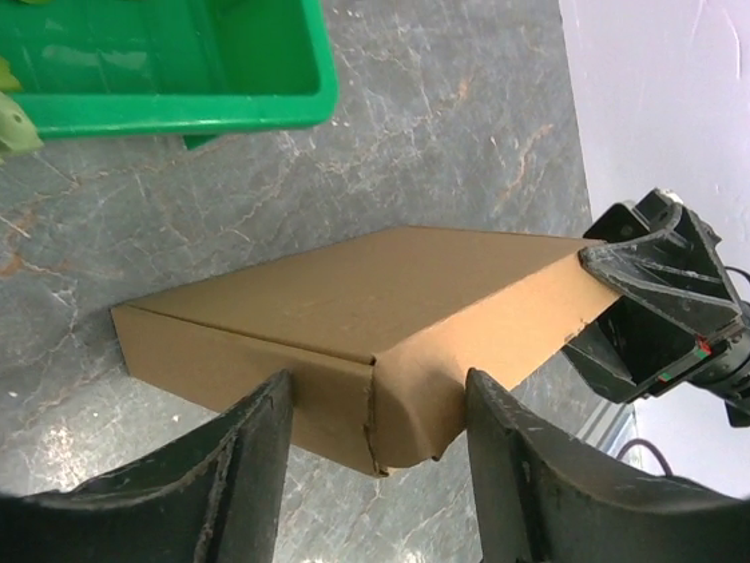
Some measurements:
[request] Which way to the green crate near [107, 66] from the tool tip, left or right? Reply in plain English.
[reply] With respect to the fingers, the green crate near [107, 66] is located on the left.
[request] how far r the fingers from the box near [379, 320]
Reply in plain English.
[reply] The distance separating the box near [379, 320] from the fingertips is 2.1 centimeters.
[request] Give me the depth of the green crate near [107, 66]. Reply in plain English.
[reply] The distance from the camera to the green crate near [107, 66] is 21.2 centimeters.
